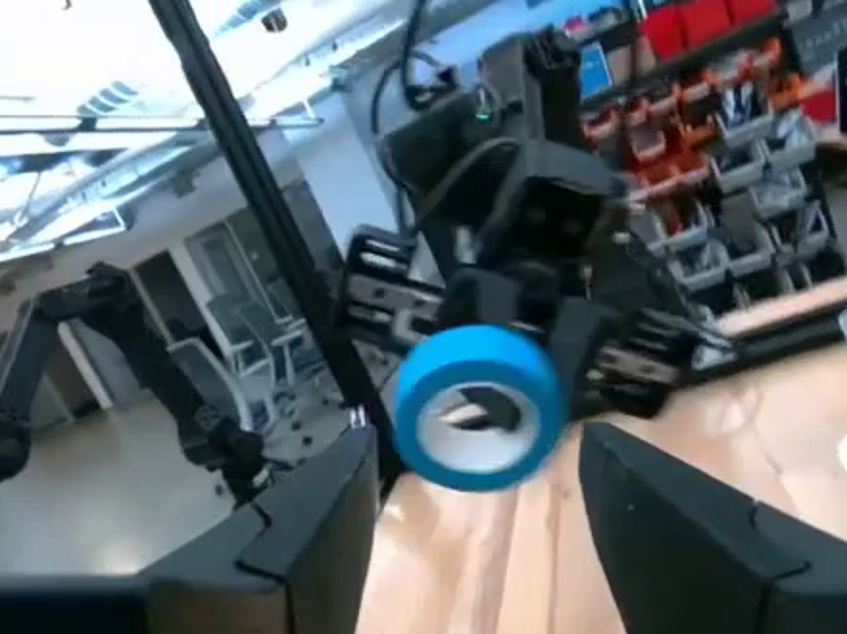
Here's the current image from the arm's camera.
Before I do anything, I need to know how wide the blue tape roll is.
It measures about 0.060 m.
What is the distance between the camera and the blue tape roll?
It's 0.220 m away.
